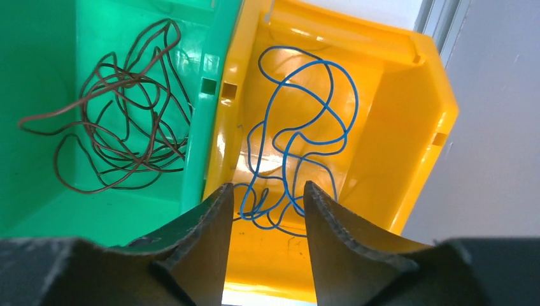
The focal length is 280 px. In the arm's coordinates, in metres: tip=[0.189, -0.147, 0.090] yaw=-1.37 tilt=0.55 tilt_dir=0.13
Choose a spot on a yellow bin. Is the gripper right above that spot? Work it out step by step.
Yellow bin: pixel (387, 55)
Going straight down, the gripper lands at: (265, 148)
Offset right in the image ~ 0.071 m
Offset up in the image ~ 0.068 m
Image right, in the arm's axes = (cos(yaw), sin(yaw)) = (cos(-1.37), sin(-1.37)) = (0.199, -0.980)
Image up, in the arm's axes = (-sin(yaw), cos(yaw)) = (0.980, 0.199)
Move = offset right * image right + offset up * image up = 0.071 * (0.199, -0.980) + 0.068 * (0.980, 0.199) = (0.081, -0.056) m
New position = tip + move = (0.189, -0.147) + (0.081, -0.056) = (0.270, -0.203) m
Length of the move = sqrt(0.081**2 + (-0.056)**2) = 0.098 m
Lined up (within 0.02 m)? 0.098 >= 0.02, so no
